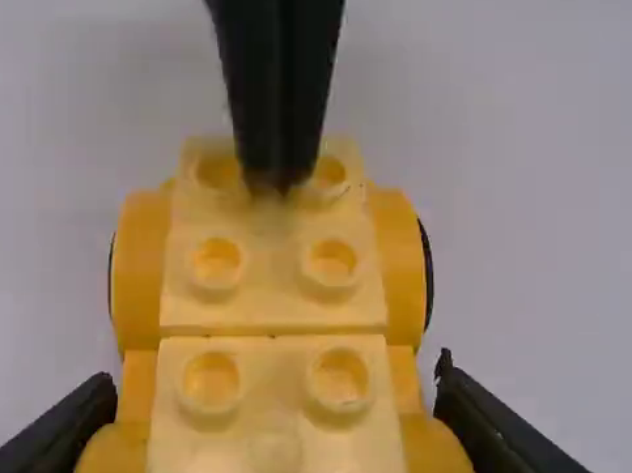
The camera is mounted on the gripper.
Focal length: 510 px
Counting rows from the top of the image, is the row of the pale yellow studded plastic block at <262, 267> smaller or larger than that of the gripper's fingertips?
Smaller

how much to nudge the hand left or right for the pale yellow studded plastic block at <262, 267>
Left 0.2 centimetres

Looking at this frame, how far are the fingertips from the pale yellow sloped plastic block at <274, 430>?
3.6 centimetres

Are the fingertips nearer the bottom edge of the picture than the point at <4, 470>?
No

